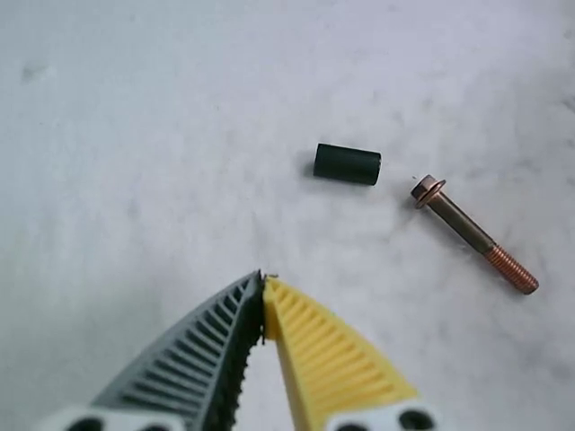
excess range of pixel <531, 109> relative to pixel <306, 391> = 15.0 centimeters
pixel <48, 156> camera range = 20.9 centimeters
estimated depth of pixel <469, 52> = 25.0 centimeters
range to pixel <526, 81> = 24.4 centimeters
pixel <423, 131> range from camera = 22.6 centimeters
straight-line distance pixel <531, 109> to pixel <423, 131> = 6.8 centimeters
pixel <108, 110> distance from pixel <48, 156> = 3.9 centimeters
measured distance pixel <306, 391> to pixel <469, 52> = 23.9 centimeters
